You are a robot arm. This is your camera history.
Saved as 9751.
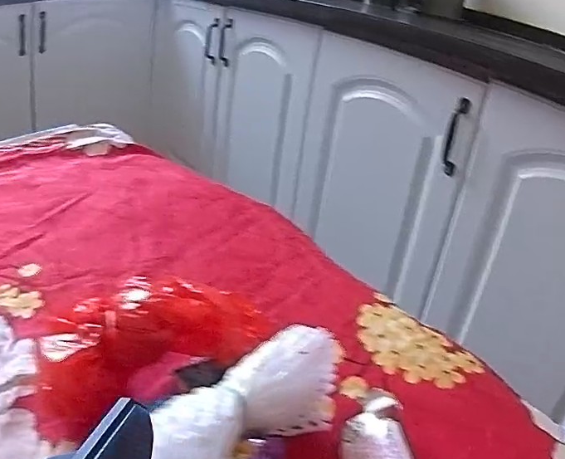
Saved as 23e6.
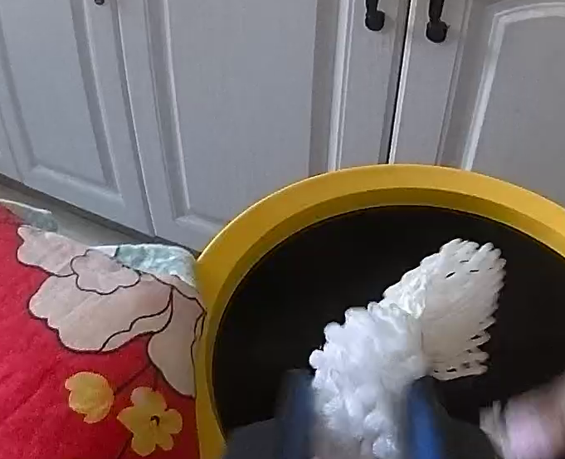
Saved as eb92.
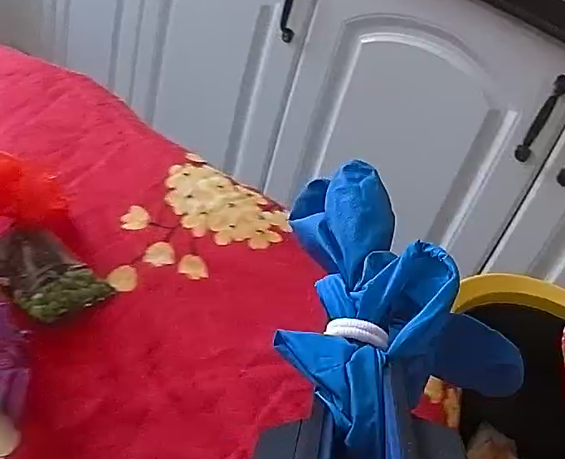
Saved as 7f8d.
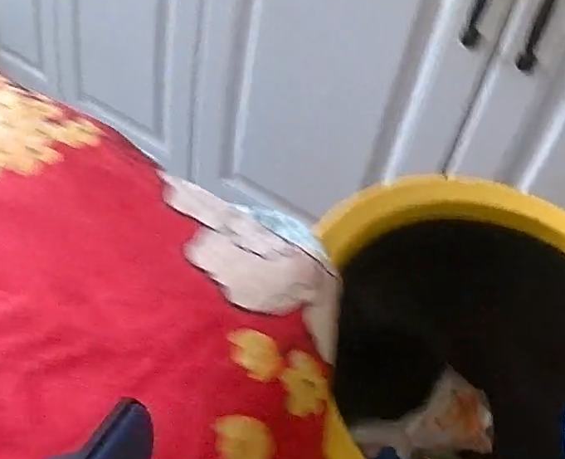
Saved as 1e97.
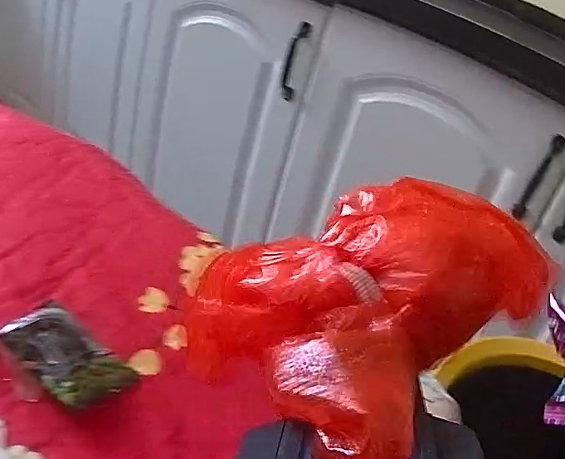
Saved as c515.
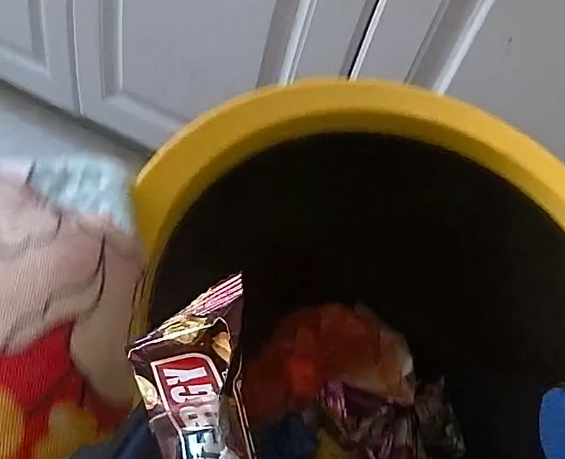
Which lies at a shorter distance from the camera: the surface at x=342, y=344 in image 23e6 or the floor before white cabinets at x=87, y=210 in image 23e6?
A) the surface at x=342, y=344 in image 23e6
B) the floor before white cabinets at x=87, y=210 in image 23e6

A) the surface at x=342, y=344 in image 23e6

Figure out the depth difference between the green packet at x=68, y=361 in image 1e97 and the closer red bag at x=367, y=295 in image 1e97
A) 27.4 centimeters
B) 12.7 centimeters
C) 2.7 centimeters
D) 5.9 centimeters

B) 12.7 centimeters

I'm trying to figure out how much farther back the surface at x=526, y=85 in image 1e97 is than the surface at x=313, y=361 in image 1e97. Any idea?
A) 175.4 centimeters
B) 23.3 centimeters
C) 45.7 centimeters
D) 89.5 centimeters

C) 45.7 centimeters

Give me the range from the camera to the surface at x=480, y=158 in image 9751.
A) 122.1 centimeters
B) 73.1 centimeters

B) 73.1 centimeters

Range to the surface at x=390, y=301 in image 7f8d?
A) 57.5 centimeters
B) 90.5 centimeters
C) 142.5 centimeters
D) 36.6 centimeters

D) 36.6 centimeters

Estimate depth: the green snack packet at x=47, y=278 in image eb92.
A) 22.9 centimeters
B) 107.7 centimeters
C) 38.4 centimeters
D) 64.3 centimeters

A) 22.9 centimeters

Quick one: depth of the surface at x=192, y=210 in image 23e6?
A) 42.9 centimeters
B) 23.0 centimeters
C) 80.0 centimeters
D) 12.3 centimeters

C) 80.0 centimeters

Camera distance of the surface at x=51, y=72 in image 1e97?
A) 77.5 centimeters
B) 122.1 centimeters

B) 122.1 centimeters

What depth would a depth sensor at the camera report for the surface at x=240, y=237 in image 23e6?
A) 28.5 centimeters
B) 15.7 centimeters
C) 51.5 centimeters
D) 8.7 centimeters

A) 28.5 centimeters

